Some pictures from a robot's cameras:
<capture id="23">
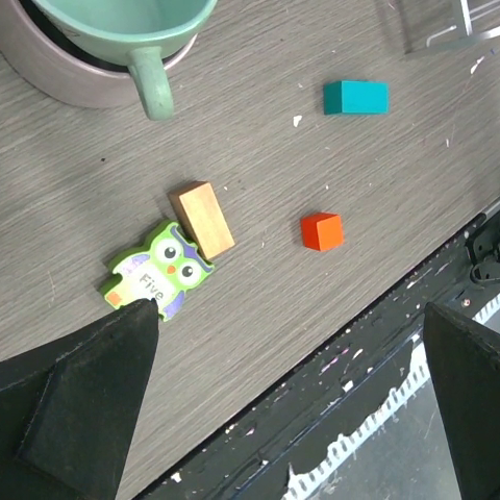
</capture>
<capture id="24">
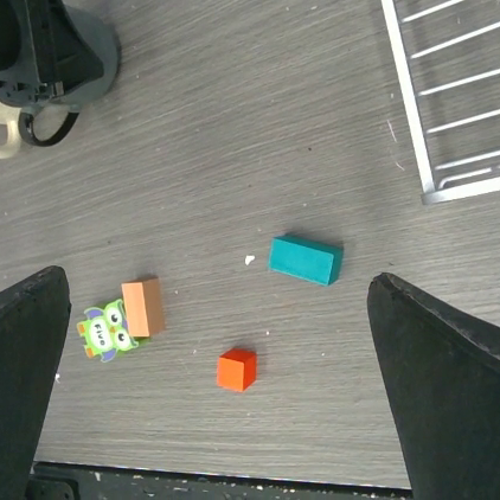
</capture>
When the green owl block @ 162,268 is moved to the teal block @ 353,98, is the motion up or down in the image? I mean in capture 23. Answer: Up.
